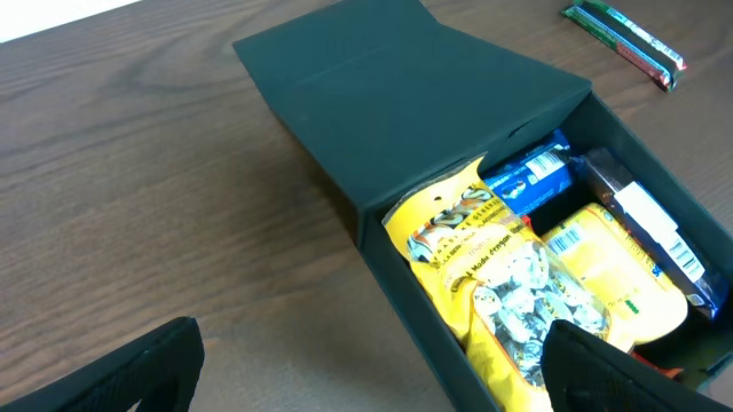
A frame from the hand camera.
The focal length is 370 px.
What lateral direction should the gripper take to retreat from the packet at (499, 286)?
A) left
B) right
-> A
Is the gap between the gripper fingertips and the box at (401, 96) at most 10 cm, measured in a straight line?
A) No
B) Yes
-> A
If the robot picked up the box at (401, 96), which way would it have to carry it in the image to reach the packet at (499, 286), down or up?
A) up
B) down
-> B
